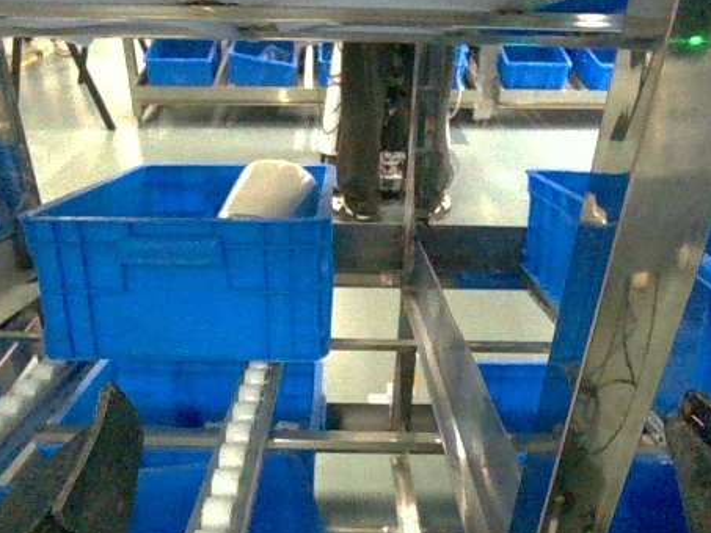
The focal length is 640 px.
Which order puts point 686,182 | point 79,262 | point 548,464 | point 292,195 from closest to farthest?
1. point 686,182
2. point 548,464
3. point 79,262
4. point 292,195

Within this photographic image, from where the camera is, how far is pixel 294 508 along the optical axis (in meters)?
0.879

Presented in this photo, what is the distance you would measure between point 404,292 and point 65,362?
525mm

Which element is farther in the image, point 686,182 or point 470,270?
point 470,270

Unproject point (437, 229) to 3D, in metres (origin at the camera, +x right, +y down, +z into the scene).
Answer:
(0.139, -0.064, 1.090)

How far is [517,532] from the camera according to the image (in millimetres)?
372

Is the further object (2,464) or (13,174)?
(13,174)

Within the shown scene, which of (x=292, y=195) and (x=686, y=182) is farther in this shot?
(x=292, y=195)

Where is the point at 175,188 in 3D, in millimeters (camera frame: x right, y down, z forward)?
(-297, -128, 1040)

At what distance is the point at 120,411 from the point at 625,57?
218 millimetres

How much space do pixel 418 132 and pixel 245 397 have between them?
526mm

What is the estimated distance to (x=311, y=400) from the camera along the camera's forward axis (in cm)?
110.1

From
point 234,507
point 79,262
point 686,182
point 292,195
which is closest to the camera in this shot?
point 686,182

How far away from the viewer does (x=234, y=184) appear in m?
1.042

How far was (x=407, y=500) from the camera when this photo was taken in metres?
1.129

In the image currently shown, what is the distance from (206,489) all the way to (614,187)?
409mm

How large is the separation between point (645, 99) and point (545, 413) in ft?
0.552

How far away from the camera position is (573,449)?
0.979ft

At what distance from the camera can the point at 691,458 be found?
9.2cm

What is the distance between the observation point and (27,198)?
1.033 metres

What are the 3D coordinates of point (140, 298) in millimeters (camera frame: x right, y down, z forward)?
(-228, 34, 667)

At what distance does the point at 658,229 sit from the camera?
244 mm

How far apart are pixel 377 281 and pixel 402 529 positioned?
43.5 centimetres
